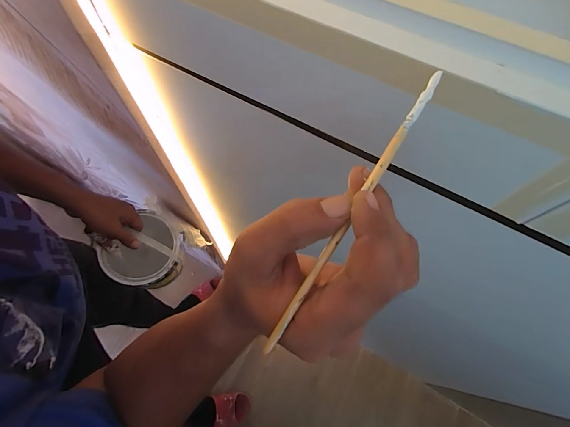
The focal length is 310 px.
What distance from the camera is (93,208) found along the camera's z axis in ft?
1.690

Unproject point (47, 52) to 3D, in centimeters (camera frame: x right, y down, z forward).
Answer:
(-29.6, -20.2, 37.1)

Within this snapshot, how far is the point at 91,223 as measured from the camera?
53.1cm

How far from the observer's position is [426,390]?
1.303 m

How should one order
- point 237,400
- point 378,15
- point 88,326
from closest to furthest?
point 378,15 → point 88,326 → point 237,400

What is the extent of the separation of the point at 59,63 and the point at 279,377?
1293 mm

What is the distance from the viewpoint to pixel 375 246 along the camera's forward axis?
0.140 meters

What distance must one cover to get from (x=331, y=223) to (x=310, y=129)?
0.156 meters

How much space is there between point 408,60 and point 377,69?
0.023 meters

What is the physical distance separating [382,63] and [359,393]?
1.337 metres

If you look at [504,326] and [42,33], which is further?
[504,326]

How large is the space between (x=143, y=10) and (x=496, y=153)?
0.312 metres

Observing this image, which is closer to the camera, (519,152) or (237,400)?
(519,152)

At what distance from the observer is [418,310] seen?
83.7cm

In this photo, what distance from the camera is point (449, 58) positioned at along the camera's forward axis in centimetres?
18.6

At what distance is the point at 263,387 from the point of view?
1294 millimetres

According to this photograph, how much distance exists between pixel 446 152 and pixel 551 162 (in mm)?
61

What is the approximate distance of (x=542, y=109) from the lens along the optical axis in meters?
0.166

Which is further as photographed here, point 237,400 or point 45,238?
point 237,400

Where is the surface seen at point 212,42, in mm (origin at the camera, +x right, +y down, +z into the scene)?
(-62, -148, 257)

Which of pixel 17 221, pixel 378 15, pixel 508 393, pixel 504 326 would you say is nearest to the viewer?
pixel 378 15

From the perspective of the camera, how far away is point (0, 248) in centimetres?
27.2

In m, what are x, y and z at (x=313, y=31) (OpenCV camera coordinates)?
(0.019, -0.121, 0.197)
